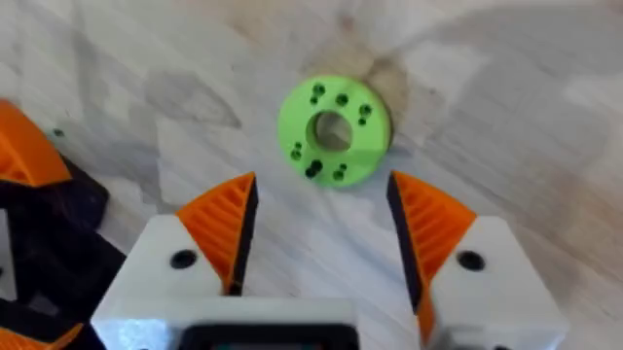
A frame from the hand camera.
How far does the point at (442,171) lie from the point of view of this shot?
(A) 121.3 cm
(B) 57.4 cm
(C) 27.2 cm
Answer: (C)
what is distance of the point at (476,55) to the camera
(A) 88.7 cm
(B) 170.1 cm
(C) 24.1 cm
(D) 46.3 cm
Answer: (C)
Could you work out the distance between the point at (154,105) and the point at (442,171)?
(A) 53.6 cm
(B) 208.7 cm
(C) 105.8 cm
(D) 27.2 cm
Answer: (D)
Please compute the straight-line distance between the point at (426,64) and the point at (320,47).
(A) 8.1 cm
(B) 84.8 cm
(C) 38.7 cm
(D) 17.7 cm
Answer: (A)
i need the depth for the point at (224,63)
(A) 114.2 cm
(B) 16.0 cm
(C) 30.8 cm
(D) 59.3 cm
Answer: (C)
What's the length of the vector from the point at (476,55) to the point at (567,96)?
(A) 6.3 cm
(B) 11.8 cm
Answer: (A)
